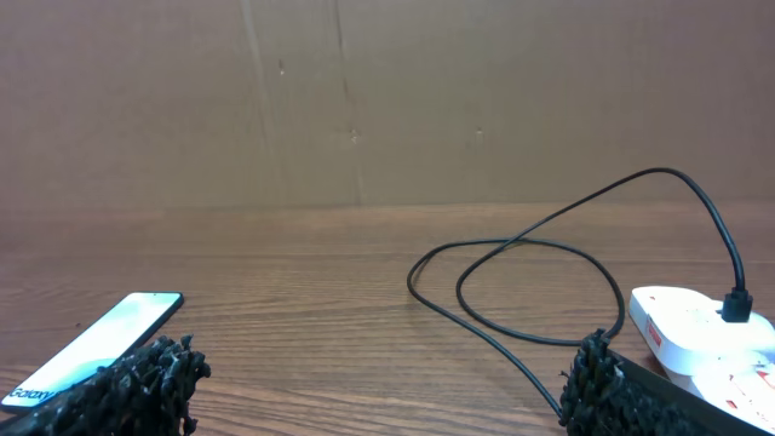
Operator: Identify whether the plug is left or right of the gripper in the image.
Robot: It's right for the plug.
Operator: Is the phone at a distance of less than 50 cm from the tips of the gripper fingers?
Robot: Yes
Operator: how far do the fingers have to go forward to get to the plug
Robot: Roughly 13.9 cm.
